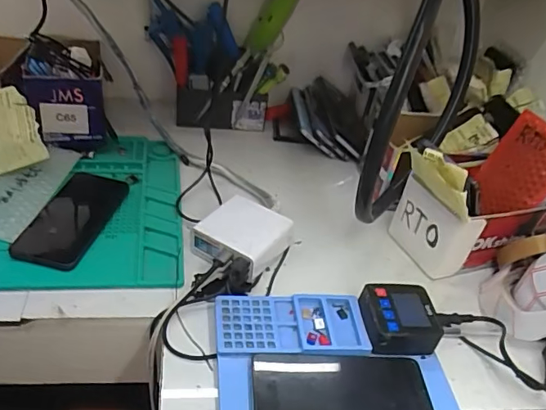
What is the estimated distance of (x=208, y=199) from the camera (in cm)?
68.1

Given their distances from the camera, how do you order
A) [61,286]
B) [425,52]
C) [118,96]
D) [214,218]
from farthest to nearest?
[118,96] > [425,52] > [214,218] > [61,286]

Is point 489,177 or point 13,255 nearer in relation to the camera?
point 13,255

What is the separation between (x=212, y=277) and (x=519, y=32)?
24.24 inches

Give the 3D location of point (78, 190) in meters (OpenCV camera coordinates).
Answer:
(-0.374, -0.023, 0.943)

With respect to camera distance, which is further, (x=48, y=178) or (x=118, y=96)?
(x=118, y=96)

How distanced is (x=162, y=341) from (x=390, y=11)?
619mm

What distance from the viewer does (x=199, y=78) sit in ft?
2.533

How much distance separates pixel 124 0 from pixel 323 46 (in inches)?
12.55

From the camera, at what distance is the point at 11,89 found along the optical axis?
63.1 cm

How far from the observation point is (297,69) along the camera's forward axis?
90.6 cm

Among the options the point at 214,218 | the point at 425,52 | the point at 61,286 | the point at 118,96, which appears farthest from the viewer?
the point at 118,96

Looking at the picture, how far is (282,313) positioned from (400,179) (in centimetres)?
23.8

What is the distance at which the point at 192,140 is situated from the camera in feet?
2.623

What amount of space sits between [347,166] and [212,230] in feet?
1.025

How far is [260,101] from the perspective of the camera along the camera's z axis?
0.805 meters

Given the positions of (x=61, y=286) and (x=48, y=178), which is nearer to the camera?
(x=61, y=286)

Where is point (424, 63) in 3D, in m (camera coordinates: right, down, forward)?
(0.208, -0.190, 0.737)

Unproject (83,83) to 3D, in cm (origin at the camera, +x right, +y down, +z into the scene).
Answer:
(-24.9, -15.3, 66.3)

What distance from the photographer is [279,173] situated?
808 mm

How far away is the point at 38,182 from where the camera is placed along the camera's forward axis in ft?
2.023

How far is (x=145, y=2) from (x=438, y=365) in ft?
2.091

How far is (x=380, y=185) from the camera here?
26.92 inches
